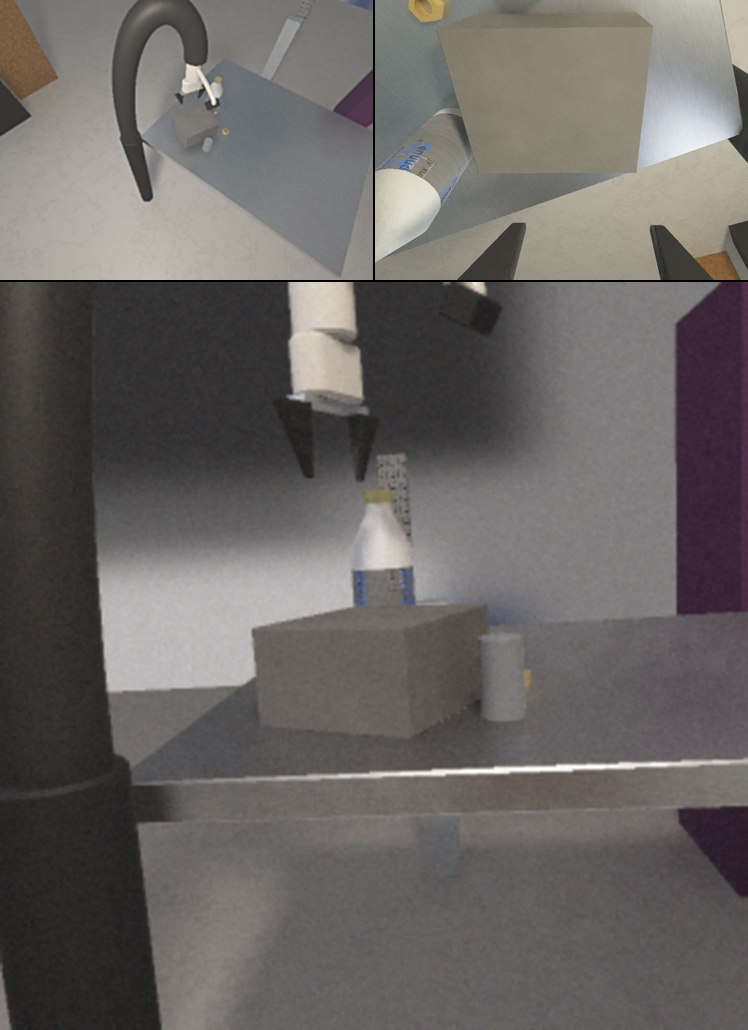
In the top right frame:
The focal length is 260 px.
Please say distance from gripper finger tip until the nut @ (420, 10). Measure in cm. 26.8 cm
How far ahead along the tool axis is the bottle @ (400, 197) from the TCP, in cm? 5.4 cm
In order to align with the bottle @ (400, 197), should the arm translate left or right? Left
